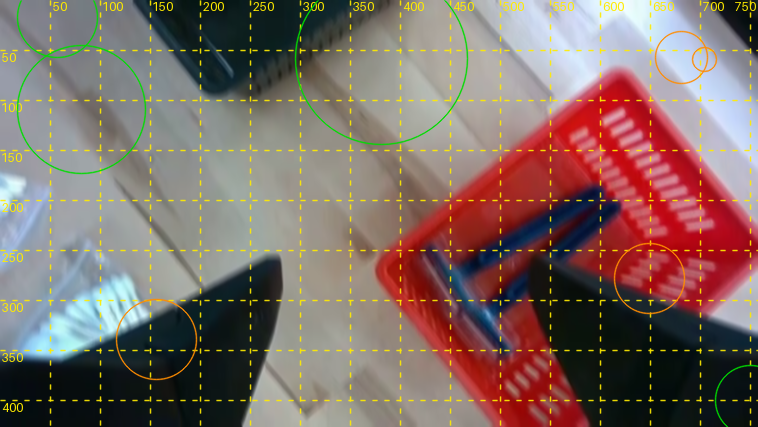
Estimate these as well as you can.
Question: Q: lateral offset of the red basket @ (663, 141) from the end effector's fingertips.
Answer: right: 125 mm

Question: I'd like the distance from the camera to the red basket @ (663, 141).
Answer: 182 mm

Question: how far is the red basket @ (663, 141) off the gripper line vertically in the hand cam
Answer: up: 23 mm

